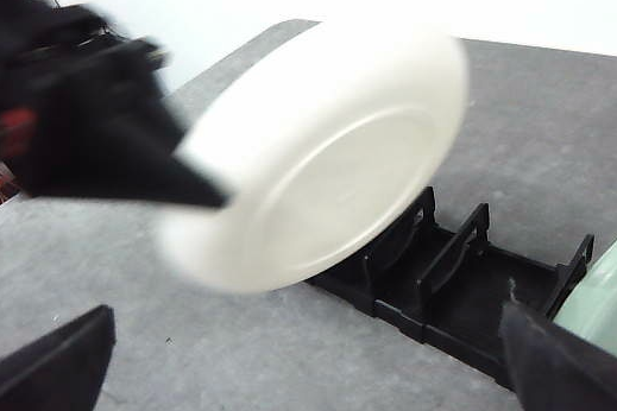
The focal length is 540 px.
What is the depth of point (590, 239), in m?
0.415
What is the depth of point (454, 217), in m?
0.570
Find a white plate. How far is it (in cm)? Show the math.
Pixel: (331, 134)
Edge pixels: (178, 269), (446, 36)
Span in the image = sqrt((446 - 178)**2 + (269 - 36)**2) = 355 px
Physical span ~ 18.2 cm
Distance from the camera = focal length * physical span / span in the image = 540 * 18.2 / 355 = 27.7 cm
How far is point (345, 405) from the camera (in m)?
0.443
